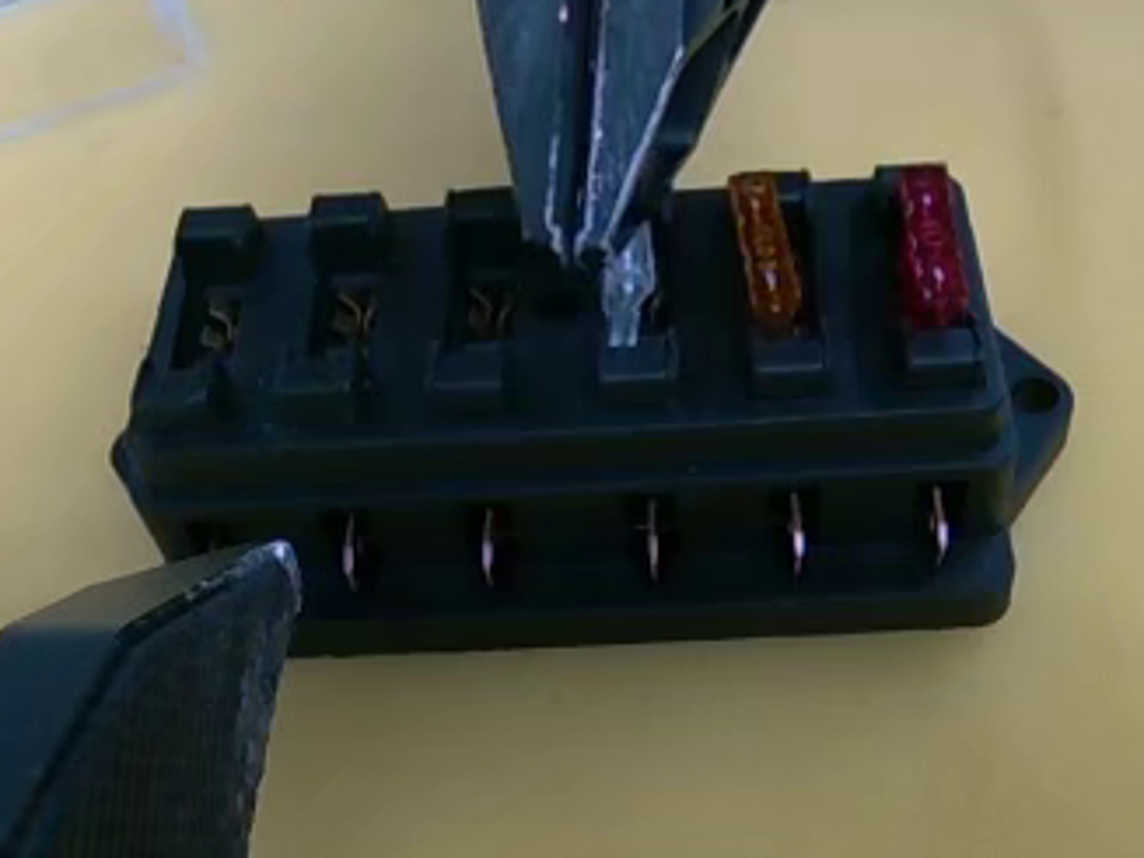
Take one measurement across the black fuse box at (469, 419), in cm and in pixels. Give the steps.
Physical span: about 10.3 cm
Opposite edges: (123, 437), (1069, 390)
Span in the image = sqrt((1069 - 123)^2 + (437 - 390)^2) = 947 px
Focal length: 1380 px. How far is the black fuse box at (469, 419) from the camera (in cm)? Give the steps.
Depth = focal length * physical span / span in the image = 1380 * 10.3 / 947 = 15.0 cm
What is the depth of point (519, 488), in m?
0.14
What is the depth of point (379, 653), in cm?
15.0
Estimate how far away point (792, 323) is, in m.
0.14
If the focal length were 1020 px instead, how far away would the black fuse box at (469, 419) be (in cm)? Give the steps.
Depth = focal length * physical span / span in the image = 1020 * 10.3 / 947 = 11.1 cm
